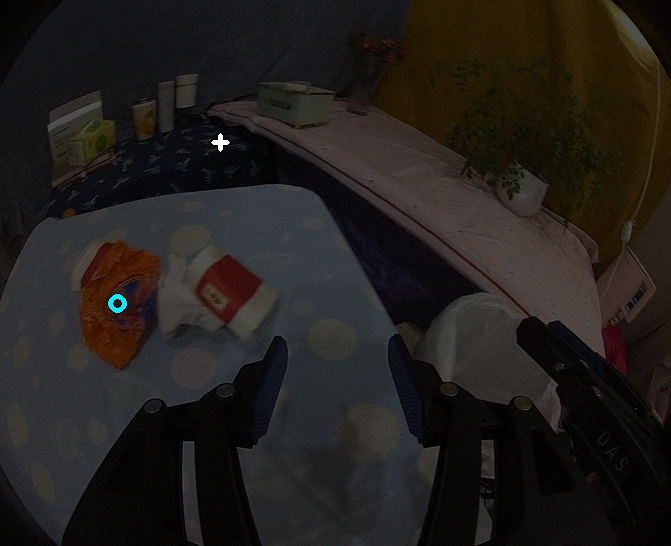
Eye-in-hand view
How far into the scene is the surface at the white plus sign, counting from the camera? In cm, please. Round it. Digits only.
65

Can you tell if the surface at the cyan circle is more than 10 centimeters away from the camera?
yep

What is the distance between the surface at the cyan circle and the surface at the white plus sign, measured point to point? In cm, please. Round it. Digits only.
63

